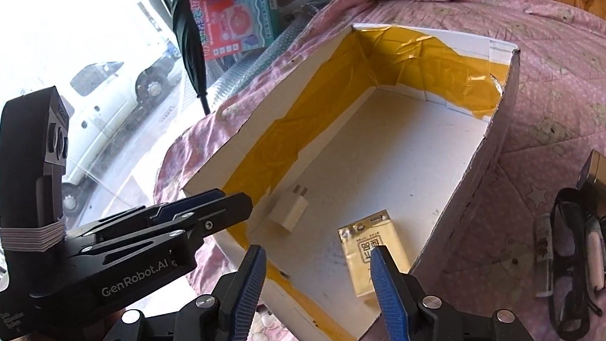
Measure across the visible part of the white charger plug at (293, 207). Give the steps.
Real size ≈ 3.4 cm
Opposite edges: (279, 198), (303, 213)
Size in the image = √((303 - 279)² + (213 - 198)²) = 28 px
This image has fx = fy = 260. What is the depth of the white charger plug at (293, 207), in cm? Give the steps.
Depth = focal length · real size / size in the image = 260 · 3.4 / 28 = 31.6 cm
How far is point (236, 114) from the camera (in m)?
0.50
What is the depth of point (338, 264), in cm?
26.6
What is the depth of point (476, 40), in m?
0.20
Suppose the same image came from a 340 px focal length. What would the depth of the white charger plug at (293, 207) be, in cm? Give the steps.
Depth = focal length · real size / size in the image = 340 · 3.4 / 28 = 41.3 cm
